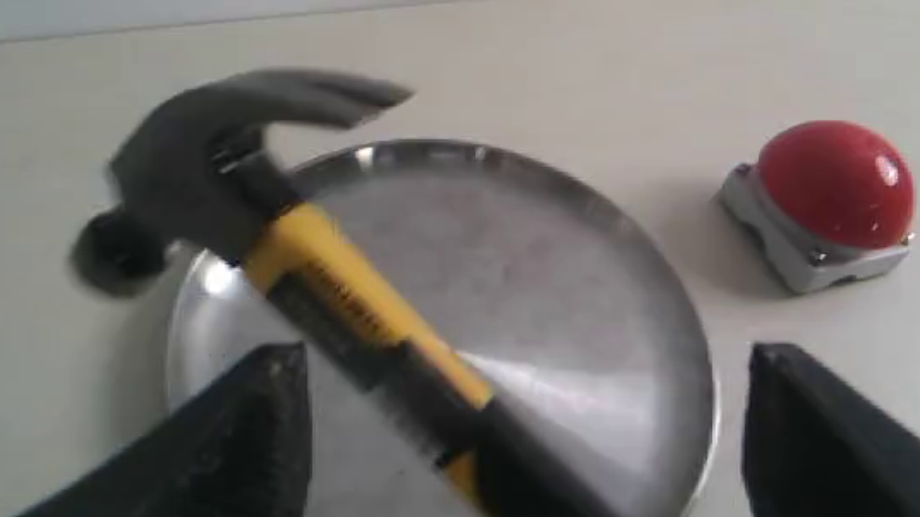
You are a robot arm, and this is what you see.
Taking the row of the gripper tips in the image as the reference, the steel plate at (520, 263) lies above it.
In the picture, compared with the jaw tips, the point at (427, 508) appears lower.
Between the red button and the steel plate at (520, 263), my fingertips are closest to the steel plate.
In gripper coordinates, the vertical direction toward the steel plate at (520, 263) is down.
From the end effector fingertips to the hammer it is 5.2 in.
